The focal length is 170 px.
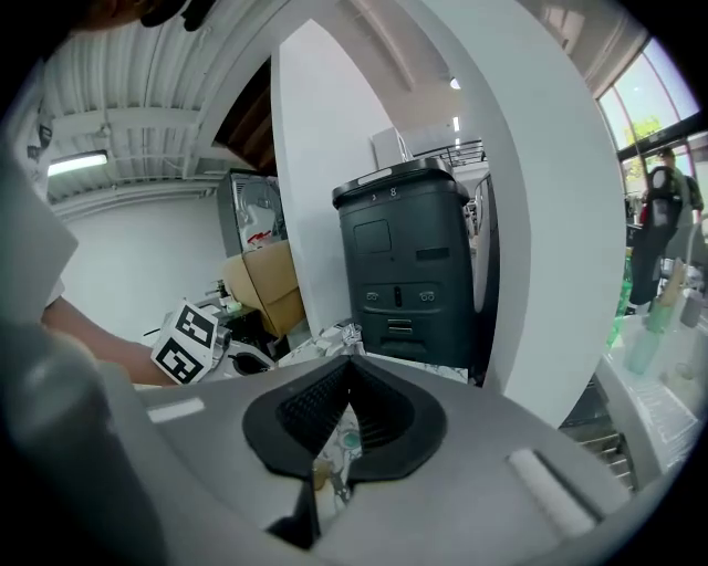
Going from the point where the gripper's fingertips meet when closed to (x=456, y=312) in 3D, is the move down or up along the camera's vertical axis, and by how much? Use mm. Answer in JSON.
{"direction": "down", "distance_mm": 83}

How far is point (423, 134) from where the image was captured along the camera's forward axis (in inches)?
147.68

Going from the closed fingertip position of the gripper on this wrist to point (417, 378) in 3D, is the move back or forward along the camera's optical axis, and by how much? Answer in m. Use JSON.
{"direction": "back", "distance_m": 0.030}

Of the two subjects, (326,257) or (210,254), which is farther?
(210,254)

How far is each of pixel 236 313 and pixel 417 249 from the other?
2.944 feet

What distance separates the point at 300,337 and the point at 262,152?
2.27m

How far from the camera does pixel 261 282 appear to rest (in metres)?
0.70

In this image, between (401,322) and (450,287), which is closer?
(450,287)

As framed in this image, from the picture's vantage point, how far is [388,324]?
2.303 feet

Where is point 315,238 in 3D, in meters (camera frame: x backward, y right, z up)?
(-0.841, -0.194, 0.199)

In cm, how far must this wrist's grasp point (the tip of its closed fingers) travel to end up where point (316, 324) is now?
80.5

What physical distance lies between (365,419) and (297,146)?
104.7 cm

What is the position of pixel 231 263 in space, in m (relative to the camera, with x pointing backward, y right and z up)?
(-0.754, -0.630, 0.067)

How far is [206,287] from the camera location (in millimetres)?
2326

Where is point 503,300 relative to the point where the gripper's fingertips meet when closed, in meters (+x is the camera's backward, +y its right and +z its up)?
(-0.242, 0.402, -0.009)

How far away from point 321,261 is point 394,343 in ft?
1.79

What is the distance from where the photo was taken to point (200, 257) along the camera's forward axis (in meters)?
2.26

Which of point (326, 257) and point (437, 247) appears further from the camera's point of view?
point (326, 257)

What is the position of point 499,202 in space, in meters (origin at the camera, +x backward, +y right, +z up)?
(-0.315, 0.362, 0.183)

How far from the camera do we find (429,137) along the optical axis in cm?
387.9

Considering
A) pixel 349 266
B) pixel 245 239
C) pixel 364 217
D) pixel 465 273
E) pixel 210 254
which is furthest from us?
pixel 210 254

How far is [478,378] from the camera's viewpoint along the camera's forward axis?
582 mm

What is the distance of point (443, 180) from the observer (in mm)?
496

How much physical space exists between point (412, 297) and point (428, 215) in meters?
0.31

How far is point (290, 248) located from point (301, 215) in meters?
0.18

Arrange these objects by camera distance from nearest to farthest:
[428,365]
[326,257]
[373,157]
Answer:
[428,365]
[326,257]
[373,157]

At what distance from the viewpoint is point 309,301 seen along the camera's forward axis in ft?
2.77
